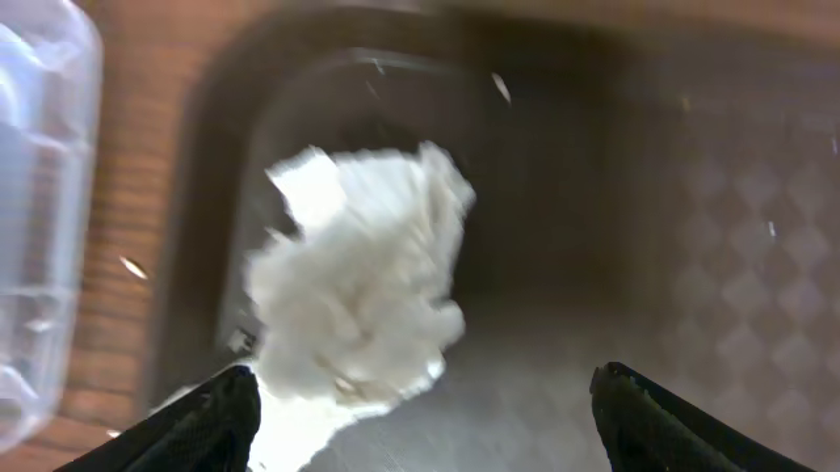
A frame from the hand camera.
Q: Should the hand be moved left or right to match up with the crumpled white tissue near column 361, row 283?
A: left
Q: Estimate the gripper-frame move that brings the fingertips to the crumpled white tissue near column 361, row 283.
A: left: 1.3 cm; up: 2.1 cm; forward: 1.0 cm
